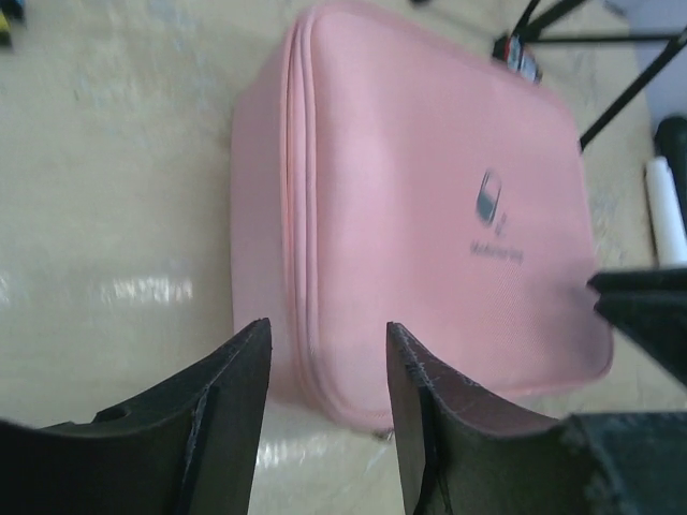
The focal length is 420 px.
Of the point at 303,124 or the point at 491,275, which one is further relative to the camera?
the point at 491,275

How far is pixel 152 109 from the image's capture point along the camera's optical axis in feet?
0.82

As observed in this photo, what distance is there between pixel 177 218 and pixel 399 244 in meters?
0.13

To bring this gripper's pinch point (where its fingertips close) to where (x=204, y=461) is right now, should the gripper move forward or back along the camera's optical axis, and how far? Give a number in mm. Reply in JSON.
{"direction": "back", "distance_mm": 70}

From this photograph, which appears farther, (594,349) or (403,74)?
(594,349)

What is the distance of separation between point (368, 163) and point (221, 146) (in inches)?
4.51

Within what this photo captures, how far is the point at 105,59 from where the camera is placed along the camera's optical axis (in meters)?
0.24

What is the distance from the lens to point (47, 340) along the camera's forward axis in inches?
7.94

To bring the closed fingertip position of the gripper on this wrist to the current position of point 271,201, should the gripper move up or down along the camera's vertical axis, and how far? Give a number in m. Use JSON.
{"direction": "up", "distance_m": 0.053}

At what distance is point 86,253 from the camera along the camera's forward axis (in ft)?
0.71

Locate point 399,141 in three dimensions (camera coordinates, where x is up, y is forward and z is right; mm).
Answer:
(64, 223, 26)

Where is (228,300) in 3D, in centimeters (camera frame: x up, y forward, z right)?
(-2.4, 25.4, -7.4)

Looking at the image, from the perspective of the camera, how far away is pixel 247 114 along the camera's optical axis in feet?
0.80

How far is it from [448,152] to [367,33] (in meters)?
0.08

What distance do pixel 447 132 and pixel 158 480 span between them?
9.07 inches

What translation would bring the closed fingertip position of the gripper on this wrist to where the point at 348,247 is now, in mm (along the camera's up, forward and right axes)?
(31, 42, 7)

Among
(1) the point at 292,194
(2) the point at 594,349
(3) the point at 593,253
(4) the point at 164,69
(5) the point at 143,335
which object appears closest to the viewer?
(1) the point at 292,194

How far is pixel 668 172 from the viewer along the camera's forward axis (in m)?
0.61

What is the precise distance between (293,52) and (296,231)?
0.09 metres

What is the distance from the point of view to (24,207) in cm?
20.7

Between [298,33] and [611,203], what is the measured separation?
516mm

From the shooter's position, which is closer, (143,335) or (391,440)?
(143,335)

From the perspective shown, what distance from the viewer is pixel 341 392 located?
0.580 ft

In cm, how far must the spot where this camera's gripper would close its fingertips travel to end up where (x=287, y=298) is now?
3.9

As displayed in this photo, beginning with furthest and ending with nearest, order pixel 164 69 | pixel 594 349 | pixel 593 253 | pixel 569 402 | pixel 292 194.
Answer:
pixel 569 402, pixel 593 253, pixel 594 349, pixel 164 69, pixel 292 194

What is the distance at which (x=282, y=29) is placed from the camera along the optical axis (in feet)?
1.03

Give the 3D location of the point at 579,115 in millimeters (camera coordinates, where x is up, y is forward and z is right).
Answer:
(194, 553, 305)
